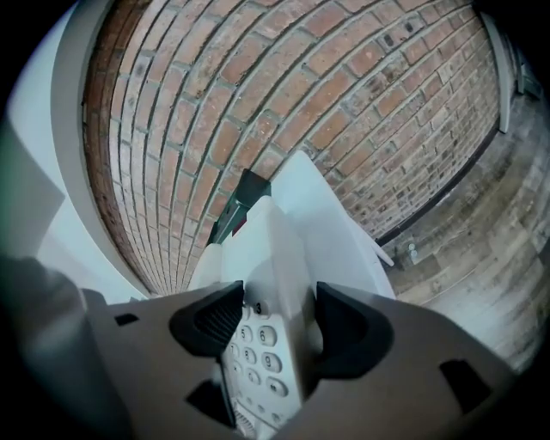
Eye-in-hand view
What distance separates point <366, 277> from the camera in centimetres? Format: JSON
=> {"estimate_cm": 8.7}
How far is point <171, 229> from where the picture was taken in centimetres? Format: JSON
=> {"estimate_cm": 47.7}
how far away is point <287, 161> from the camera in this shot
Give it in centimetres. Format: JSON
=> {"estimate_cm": 31.3}
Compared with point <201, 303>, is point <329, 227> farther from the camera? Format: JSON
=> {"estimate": true}
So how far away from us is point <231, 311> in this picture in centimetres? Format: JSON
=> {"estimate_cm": 7.5}
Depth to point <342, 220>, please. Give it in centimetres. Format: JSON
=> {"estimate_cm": 12.9}
